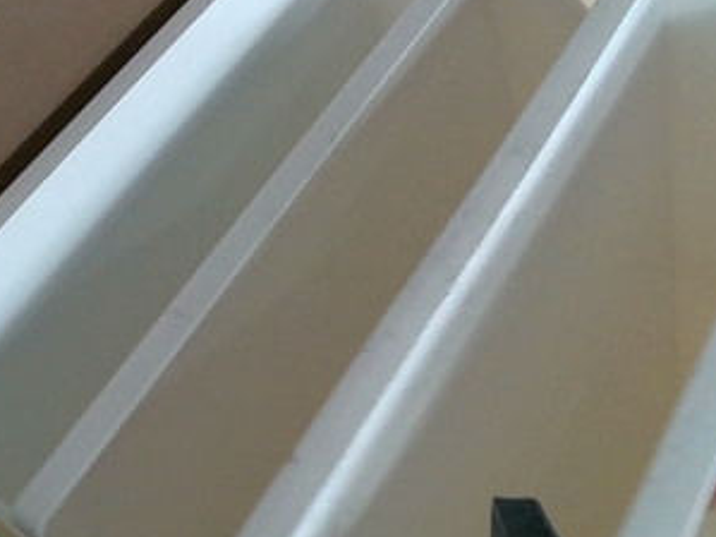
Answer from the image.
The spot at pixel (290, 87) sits 35.8cm from the camera.
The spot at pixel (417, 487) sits 24.1cm from the camera.
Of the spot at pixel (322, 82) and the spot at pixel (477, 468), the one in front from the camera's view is the spot at pixel (477, 468).
